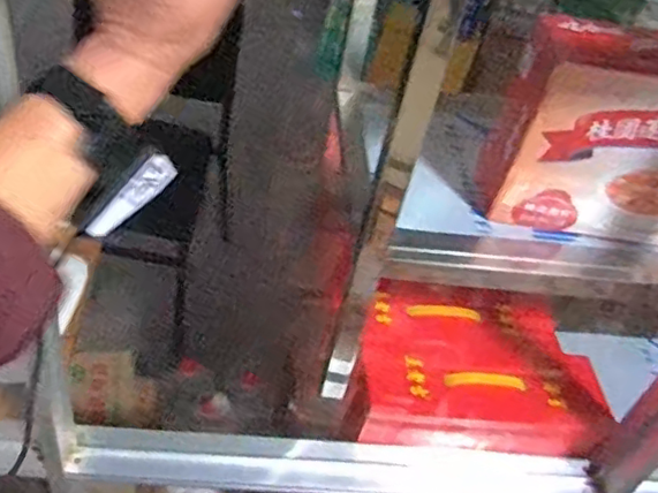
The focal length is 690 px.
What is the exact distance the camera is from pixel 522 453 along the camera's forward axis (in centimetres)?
97.1

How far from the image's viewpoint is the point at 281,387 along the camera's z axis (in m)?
1.461

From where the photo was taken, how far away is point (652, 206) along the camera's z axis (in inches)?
31.23

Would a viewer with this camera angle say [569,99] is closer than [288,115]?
Yes

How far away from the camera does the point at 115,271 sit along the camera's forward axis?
1.572 meters

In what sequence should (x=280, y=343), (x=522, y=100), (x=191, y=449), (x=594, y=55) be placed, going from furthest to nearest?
(x=280, y=343)
(x=191, y=449)
(x=522, y=100)
(x=594, y=55)

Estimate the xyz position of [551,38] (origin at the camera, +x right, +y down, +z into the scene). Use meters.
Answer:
(0.216, -0.205, 0.699)

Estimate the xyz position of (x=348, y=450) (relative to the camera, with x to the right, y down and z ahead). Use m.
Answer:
(0.022, 0.266, 0.906)

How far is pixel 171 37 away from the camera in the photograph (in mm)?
362

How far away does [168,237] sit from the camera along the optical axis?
1576 millimetres

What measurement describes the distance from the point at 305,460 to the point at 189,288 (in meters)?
0.747

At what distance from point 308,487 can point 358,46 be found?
0.588 meters

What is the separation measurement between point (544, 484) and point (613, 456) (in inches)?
3.68

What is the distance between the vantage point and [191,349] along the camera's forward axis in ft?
5.007

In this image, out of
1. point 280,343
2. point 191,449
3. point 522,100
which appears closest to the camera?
point 522,100

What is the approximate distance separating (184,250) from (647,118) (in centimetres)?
107.2

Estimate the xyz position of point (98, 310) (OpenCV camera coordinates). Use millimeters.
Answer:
(-540, 150, 1552)

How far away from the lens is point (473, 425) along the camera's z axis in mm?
952

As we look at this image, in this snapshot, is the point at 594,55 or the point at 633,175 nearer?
the point at 594,55

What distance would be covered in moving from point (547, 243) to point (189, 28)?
22.51 inches

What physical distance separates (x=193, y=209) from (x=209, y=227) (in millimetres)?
59

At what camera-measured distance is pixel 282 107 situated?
1628mm

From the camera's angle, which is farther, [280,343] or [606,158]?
[280,343]
